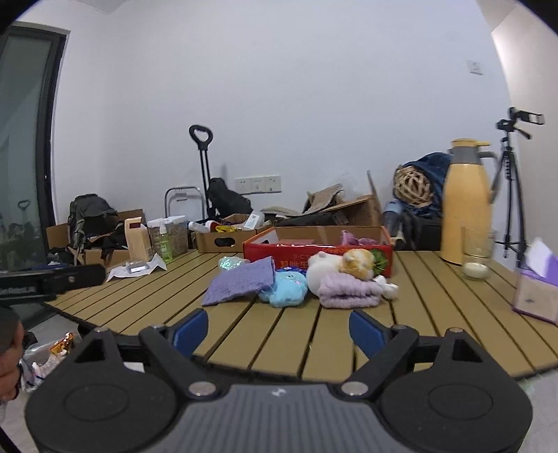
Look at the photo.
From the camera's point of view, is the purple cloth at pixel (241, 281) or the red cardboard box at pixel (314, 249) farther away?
The red cardboard box.

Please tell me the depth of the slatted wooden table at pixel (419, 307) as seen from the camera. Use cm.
37 cm.

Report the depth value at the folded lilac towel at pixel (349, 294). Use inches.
16 in.

